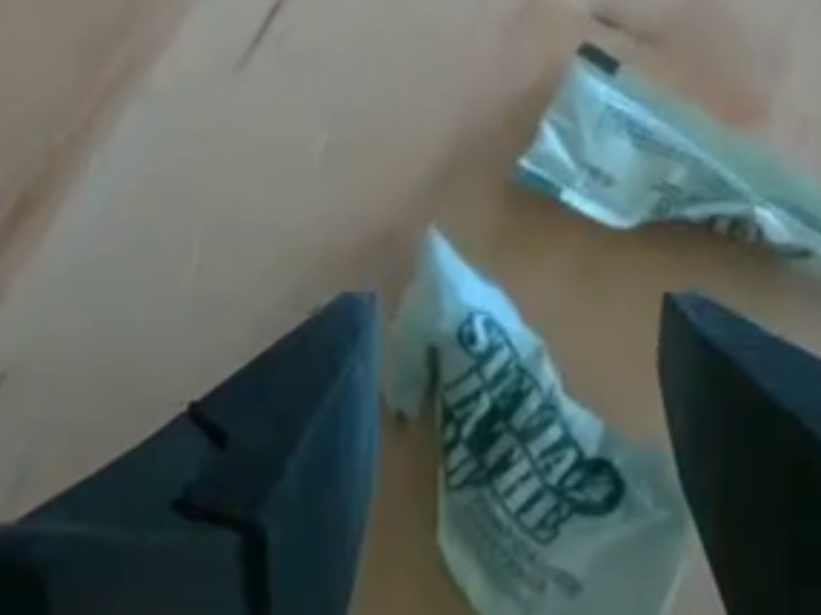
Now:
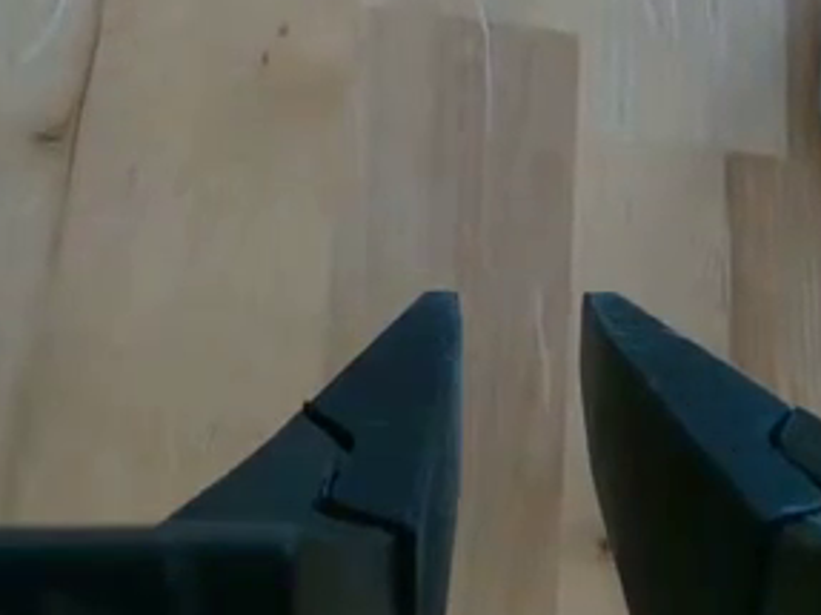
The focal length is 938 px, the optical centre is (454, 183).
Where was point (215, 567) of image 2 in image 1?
on the gripper
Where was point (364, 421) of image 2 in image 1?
on the gripper
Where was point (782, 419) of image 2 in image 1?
on the gripper
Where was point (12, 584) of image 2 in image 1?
on the gripper
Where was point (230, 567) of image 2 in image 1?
on the gripper
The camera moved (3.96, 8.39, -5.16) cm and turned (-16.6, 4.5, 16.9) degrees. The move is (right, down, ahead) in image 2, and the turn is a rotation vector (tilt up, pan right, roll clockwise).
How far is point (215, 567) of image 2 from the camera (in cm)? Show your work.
Same point in image 1: it moves with the camera, so can't triangulate
Depth by eye ≈ 3.5 cm
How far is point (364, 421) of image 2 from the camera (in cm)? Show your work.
Same point in image 1: it moves with the camera, so can't triangulate
Depth by eye ≈ 7.4 cm
